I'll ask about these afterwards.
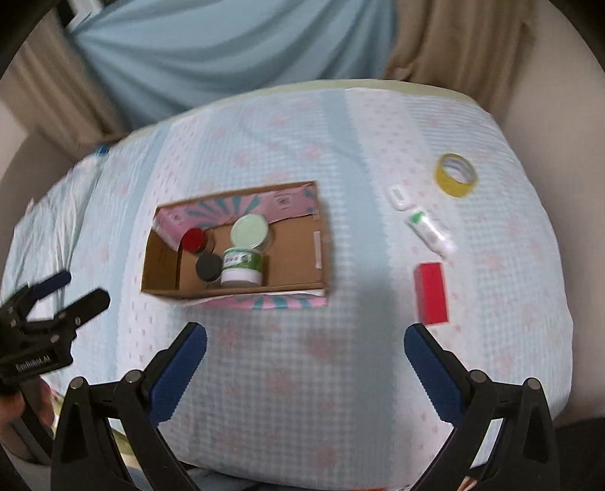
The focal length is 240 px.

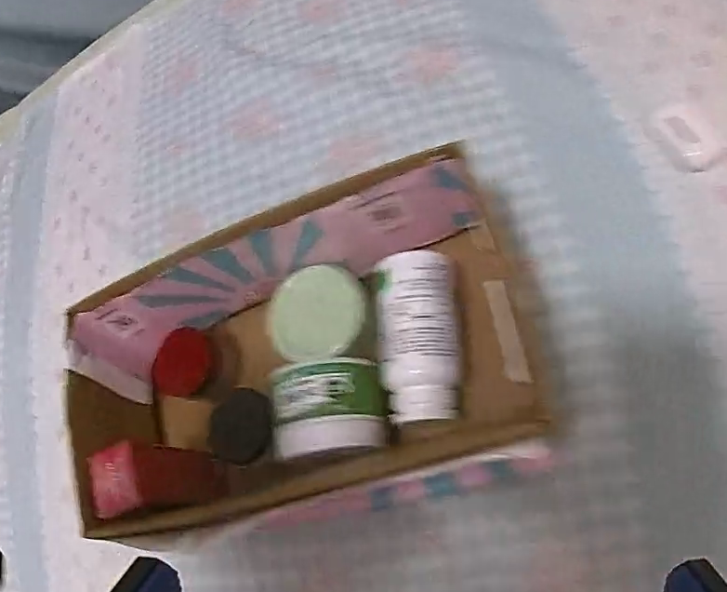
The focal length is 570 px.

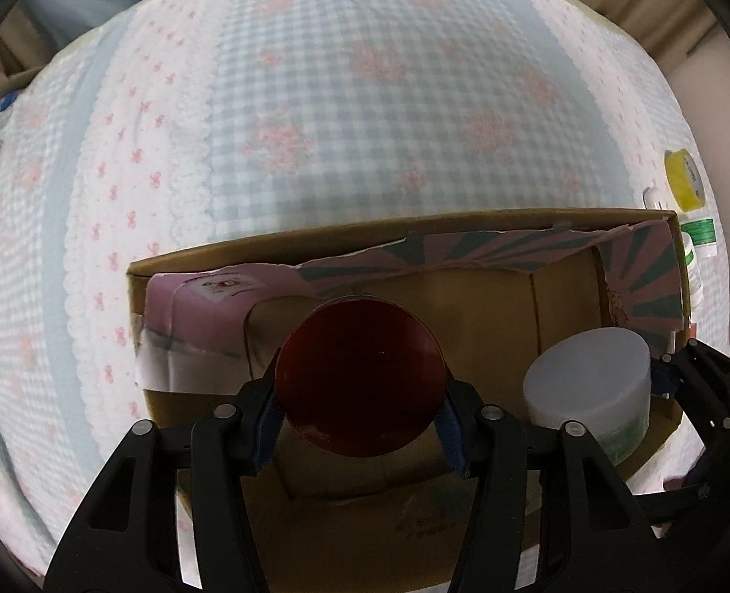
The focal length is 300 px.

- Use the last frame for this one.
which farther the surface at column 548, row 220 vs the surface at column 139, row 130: The surface at column 139, row 130
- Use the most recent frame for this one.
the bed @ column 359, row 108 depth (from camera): 7.7 inches
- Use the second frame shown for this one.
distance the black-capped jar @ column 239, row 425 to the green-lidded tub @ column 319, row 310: 3.6 inches
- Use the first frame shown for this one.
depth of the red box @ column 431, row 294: 12.6 inches
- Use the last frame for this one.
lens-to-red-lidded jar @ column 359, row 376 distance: 3.6 inches
